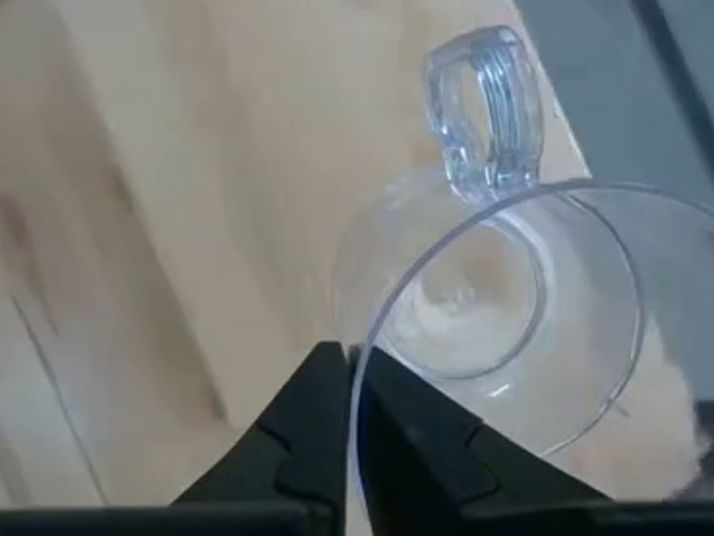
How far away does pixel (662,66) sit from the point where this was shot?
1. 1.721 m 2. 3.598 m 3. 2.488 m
1
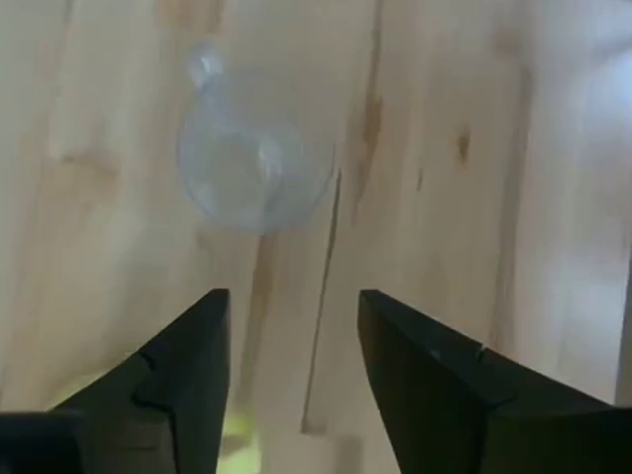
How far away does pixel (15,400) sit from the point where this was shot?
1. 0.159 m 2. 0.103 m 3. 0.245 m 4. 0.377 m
3
